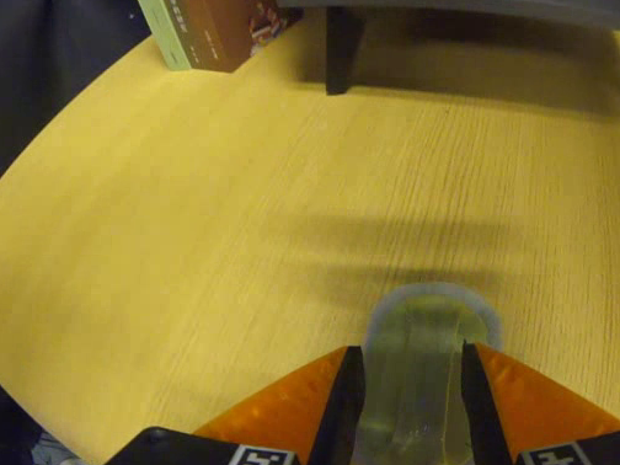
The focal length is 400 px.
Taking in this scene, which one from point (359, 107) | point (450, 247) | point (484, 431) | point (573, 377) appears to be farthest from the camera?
point (359, 107)

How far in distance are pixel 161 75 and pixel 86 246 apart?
0.293 metres

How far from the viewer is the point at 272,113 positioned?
37.4cm

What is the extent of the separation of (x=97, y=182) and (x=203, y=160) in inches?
5.28

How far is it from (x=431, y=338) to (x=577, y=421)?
11.9cm

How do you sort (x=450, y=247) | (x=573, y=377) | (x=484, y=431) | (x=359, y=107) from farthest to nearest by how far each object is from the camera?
(x=359, y=107), (x=450, y=247), (x=573, y=377), (x=484, y=431)

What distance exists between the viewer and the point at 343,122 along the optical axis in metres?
0.341

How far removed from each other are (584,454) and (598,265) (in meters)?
0.199

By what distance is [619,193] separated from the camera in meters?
0.230

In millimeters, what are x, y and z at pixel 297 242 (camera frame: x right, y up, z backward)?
(-9, -9, -283)

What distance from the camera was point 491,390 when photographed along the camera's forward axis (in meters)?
0.106

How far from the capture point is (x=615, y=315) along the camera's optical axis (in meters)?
0.189

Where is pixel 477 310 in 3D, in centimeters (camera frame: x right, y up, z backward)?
(9.2, -5.3, -21.1)

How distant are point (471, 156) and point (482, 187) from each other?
0.035 meters

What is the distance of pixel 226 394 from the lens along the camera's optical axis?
0.770 ft

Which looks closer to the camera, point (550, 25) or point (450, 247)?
point (450, 247)

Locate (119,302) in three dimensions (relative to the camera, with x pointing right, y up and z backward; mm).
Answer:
(-155, -66, -294)

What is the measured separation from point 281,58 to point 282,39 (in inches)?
2.17

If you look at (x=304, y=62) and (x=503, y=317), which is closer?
(x=503, y=317)

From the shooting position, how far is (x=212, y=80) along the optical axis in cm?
44.1

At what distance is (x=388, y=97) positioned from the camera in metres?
0.346

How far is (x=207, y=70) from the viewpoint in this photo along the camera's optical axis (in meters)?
0.462

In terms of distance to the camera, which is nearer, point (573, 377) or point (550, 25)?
point (573, 377)
